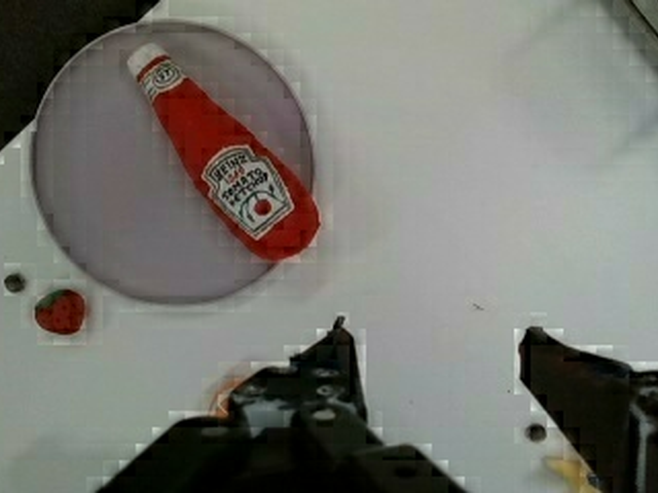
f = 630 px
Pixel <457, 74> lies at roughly 57 centimeters from the camera.
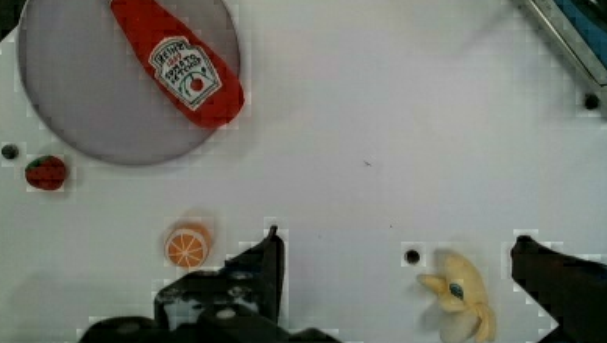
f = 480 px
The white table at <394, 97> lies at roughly 57 centimeters from the camera.
